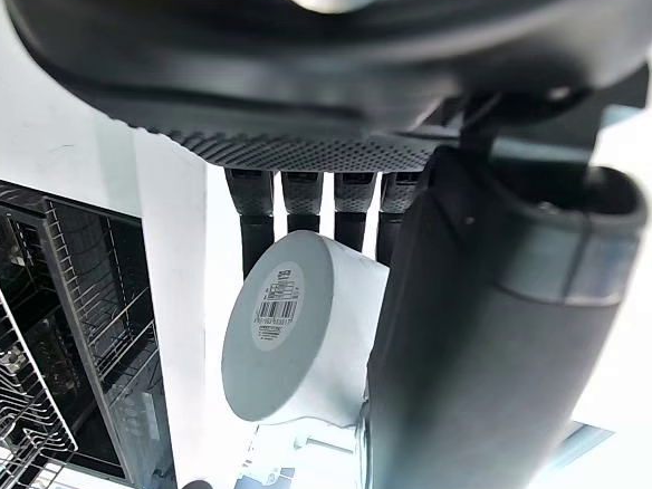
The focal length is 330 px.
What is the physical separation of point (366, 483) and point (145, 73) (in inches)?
3.26

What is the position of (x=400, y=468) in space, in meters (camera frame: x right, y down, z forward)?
(0.014, 0.041, 0.058)

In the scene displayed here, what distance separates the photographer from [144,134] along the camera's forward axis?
6.49 inches

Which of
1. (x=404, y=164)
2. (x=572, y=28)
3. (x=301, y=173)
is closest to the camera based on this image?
(x=572, y=28)

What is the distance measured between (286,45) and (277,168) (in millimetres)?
55

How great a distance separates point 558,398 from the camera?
0.152 ft

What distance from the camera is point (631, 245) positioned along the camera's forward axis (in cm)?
4.0

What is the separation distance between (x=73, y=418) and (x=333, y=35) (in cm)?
63.6

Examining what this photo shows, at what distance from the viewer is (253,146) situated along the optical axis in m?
0.081

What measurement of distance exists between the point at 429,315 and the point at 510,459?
0.091 feet

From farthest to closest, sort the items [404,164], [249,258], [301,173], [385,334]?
[249,258] > [301,173] > [404,164] > [385,334]

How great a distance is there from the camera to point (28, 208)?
26.5 centimetres

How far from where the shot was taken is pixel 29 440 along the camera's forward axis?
49.8cm

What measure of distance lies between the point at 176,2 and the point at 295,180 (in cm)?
8.6

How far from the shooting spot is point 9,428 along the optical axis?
477mm

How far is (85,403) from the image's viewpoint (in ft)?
1.471

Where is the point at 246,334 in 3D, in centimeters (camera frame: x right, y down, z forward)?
(-2.9, 3.2, 11.8)

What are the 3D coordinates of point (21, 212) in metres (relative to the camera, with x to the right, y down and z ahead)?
(-0.243, -0.025, 0.269)

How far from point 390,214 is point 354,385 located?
0.240 feet

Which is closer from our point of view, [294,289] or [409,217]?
[409,217]

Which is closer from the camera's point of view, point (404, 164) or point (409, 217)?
point (409, 217)

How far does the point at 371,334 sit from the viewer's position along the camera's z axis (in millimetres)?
95
